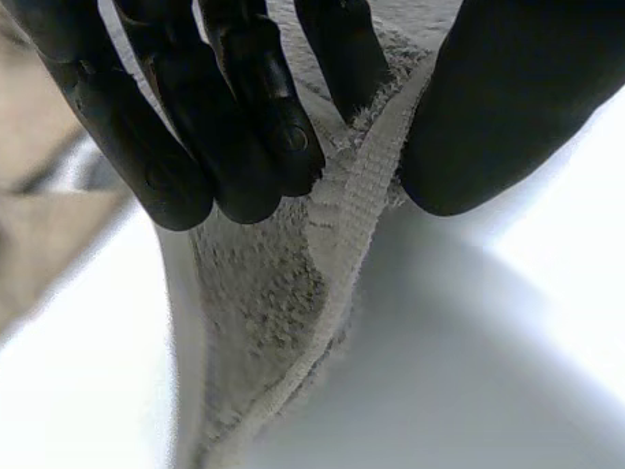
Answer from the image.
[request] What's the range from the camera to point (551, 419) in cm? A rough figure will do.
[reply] roughly 20 cm
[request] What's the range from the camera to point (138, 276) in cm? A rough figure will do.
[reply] roughly 28 cm
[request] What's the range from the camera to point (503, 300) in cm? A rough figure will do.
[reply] roughly 21 cm
